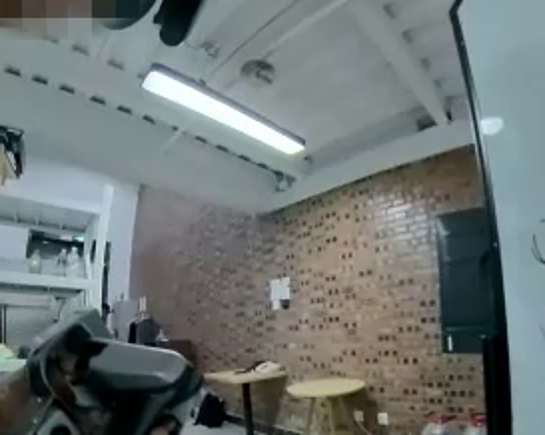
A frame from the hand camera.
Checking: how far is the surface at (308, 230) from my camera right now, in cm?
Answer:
About 300.4 cm
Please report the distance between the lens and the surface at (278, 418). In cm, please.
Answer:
About 278.0 cm
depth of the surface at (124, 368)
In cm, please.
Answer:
About 21.5 cm
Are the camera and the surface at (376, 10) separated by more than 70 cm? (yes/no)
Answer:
Yes
